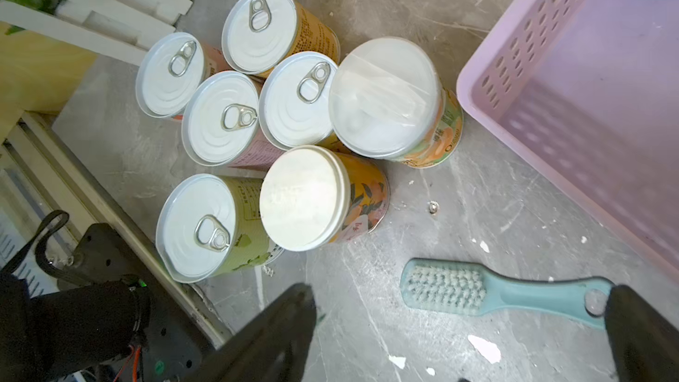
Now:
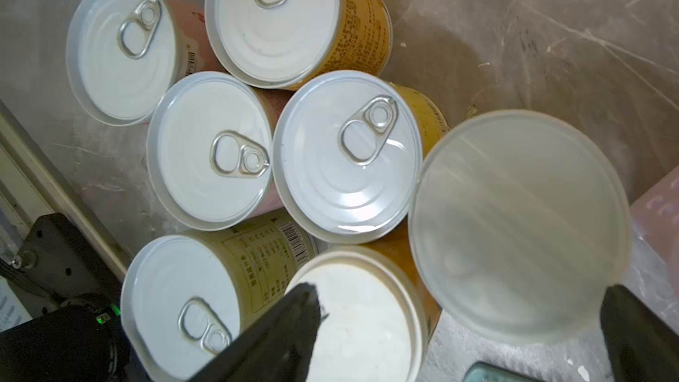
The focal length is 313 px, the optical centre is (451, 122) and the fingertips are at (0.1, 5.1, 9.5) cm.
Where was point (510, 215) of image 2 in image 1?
[377, 86]
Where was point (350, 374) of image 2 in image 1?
[302, 217]
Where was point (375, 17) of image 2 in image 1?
[325, 35]
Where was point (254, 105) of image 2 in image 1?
[249, 85]
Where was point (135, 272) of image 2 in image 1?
[167, 209]
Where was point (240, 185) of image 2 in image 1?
[239, 134]
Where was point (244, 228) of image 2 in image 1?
[240, 170]
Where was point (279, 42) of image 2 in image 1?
[263, 48]
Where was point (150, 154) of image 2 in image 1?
[184, 127]
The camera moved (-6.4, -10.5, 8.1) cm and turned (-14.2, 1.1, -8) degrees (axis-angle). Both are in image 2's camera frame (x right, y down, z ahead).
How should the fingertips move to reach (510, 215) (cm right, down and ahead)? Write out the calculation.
Match in image 1: (377, 86)
Lens distortion: small
Without the rotation = (377, 86) rotated by (14.2, -1.1, 8) degrees = (377, -8)
Shift in y = -8 − 215 = -223 px
Pixels from centre = -8 − 122 = -130 px
Depth = (focal length × move down − pixels from centre × move ahead) ÷ shift = (313 × (-10.5) − (-130) × 8.1) ÷ (-223) = (-3286.5 − (-1053)) ÷ (-223) = -2233.5 ÷ (-223) = 10.0 cm
Right of the camera ≈ 1.9 cm
Down from the camera ≈ 2.8 cm
From the fingertips = (right, down, depth) − fingertips = (1.9, 2.8, 10.0) − (0.1, 5.1, 9.5) = (1.8, -2.3, 0.5) cm
Between the fingers? no
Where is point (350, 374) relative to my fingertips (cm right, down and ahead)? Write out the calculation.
Match in image 1: (302, 217)
Lens distortion: small
Without the rotation = (302, 217) rotated by (14.2, -1.1, 8) degrees = (294, 116)
Shift in y = 116 − 374 = -258 px
Pixels from centre = 116 − 122 = -6 px
Depth = (focal length × move down − pixels from centre × move ahead) ÷ shift = (313 × (-10.5) − (-6) × 8.1) ÷ (-258) = (-3286.5 − (-48.6)) ÷ (-258) = -3237.9 ÷ (-258) = 12.6 cm
Right of the camera ≈ -4.1 cm
Down from the camera ≈ 9.5 cm
From the fingertips = (right, down, depth) − fingertips = (-4.1, 9.5, 12.6) − (0.1, 5.1, 9.5) = (-4.2, 4.4, 3.1) cm
Between the fingers? no
